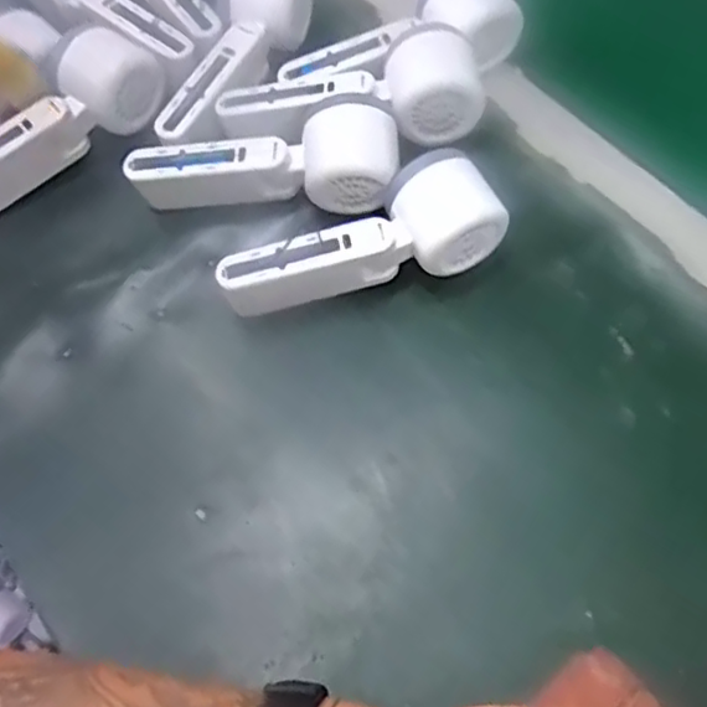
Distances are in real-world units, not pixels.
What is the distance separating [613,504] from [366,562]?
13.1cm

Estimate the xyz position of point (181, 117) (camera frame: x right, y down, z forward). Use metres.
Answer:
(-0.107, -0.148, 0.460)

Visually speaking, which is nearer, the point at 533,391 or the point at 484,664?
the point at 484,664

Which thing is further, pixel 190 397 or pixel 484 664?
pixel 190 397

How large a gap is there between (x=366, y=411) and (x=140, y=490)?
132 millimetres

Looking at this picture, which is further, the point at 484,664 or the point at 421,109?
the point at 421,109

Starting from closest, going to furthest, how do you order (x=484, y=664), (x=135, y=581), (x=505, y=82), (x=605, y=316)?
1. (x=484, y=664)
2. (x=135, y=581)
3. (x=605, y=316)
4. (x=505, y=82)

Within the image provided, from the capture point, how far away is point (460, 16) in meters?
0.493

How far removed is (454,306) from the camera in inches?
17.49

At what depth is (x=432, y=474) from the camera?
0.395 meters

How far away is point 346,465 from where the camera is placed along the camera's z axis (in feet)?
1.324

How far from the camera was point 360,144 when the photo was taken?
0.422 meters

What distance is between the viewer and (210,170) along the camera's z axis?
1.434 ft

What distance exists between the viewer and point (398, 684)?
13.81 inches

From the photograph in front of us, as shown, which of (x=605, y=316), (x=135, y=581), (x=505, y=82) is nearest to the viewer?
(x=135, y=581)

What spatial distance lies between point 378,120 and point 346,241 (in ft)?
0.249

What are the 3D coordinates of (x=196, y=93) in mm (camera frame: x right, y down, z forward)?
(-99, -164, 465)

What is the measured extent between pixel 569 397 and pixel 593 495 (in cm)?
5.6

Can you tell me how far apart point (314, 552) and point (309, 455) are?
5.3 cm

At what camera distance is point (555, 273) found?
1.463ft

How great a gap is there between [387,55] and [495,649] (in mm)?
352

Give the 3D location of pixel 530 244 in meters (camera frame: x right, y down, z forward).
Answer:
(0.109, -0.067, 0.454)

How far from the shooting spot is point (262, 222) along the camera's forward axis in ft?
1.536
